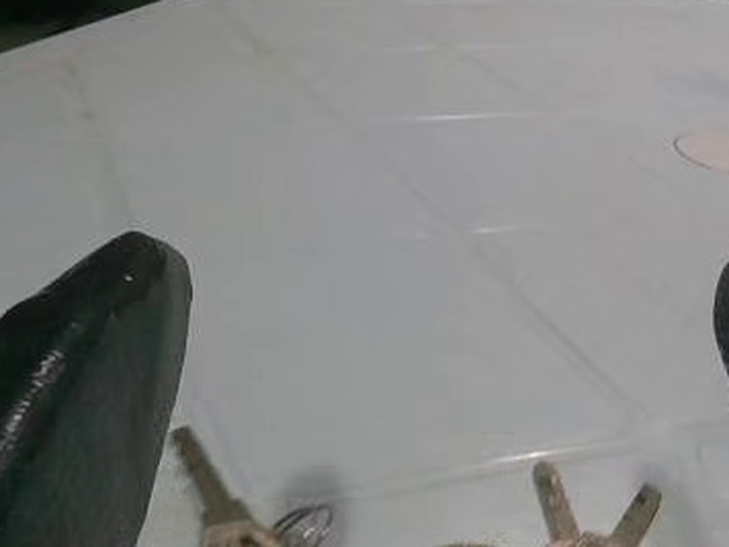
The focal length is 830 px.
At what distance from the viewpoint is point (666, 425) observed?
226 mm

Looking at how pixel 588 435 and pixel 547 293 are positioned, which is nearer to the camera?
pixel 588 435

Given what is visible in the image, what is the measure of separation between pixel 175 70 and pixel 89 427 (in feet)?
1.352

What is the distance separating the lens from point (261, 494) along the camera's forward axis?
0.197 meters

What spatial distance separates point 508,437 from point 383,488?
0.038 metres

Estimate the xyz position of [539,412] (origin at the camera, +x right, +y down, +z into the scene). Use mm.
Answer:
(47, 37, 228)

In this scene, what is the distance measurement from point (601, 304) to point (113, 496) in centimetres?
22.2

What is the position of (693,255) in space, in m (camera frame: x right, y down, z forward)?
(0.122, -0.007, 0.308)

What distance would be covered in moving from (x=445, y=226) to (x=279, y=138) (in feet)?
0.346

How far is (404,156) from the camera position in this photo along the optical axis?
37.3 centimetres

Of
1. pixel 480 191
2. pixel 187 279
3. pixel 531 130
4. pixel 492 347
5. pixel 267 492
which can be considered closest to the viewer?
pixel 187 279

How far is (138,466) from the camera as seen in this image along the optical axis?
0.284ft

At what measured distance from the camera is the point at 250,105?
417mm

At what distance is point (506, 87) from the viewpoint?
0.466m

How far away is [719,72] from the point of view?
52.4 cm

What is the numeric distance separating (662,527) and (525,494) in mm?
32

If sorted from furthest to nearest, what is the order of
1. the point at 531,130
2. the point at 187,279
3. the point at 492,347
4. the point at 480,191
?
the point at 531,130 > the point at 480,191 > the point at 492,347 > the point at 187,279

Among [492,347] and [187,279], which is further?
[492,347]

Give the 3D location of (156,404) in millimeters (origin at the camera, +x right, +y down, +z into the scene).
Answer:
(-23, 14, 92)

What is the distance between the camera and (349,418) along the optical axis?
0.727 ft

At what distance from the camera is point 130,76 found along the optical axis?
1.464 ft

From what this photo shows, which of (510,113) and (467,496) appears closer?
(467,496)

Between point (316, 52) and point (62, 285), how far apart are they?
0.439m
